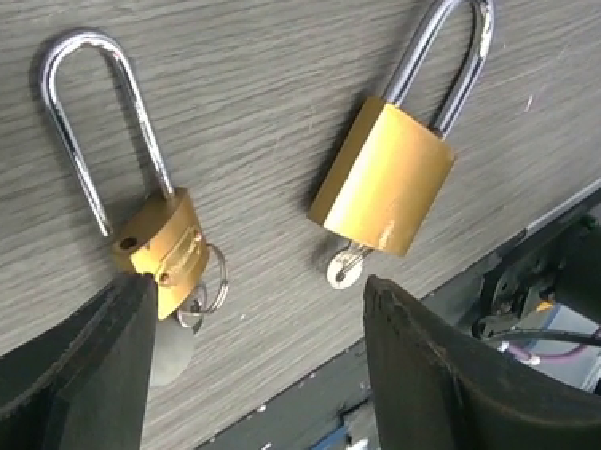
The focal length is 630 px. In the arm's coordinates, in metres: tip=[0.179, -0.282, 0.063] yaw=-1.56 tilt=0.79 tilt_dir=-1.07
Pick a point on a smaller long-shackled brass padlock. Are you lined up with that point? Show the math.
Smaller long-shackled brass padlock: at (163, 246)
Spot straight below the gripper: (170, 227)
Offset right in the picture ≈ -0.004 m
Offset up in the picture ≈ -0.004 m
Picture right, in the arm's axes = (cos(yaw), sin(yaw)) = (cos(-1.56), sin(-1.56)) = (0.011, -1.000)
Picture up, in the arm's axes = (-sin(yaw), cos(yaw)) = (1.000, 0.011)
Move = offset right · picture right + offset up · picture up = -0.004 · (0.011, -1.000) + (-0.004) · (1.000, 0.011) = (-0.004, 0.004) m
Target = tip + move = (0.179, -0.282) + (-0.004, 0.004) = (0.175, -0.278) m
Length of the move = √((-0.004)² + 0.004²) = 0.006 m
Lined up (within 0.02 m)? 0.006 < 0.02, so yes
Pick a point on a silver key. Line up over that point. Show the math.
Silver key: at (345, 264)
Spot straight below the gripper: (170, 227)
Offset right in the picture ≈ 0.082 m
Offset up in the picture ≈ -0.055 m
Picture right, in the arm's axes = (cos(yaw), sin(yaw)) = (cos(-1.56), sin(-1.56)) = (0.011, -1.000)
Picture up, in the arm's axes = (-sin(yaw), cos(yaw)) = (1.000, 0.011)
Move = offset right · picture right + offset up · picture up = 0.082 · (0.011, -1.000) + (-0.055) · (1.000, 0.011) = (-0.054, -0.083) m
Target = tip + move = (0.179, -0.282) + (-0.054, -0.083) = (0.125, -0.365) m
Length of the move = √((-0.054)² + (-0.083)²) = 0.099 m
Lined up already (within 0.02 m)? 0.099 ≥ 0.02, so no
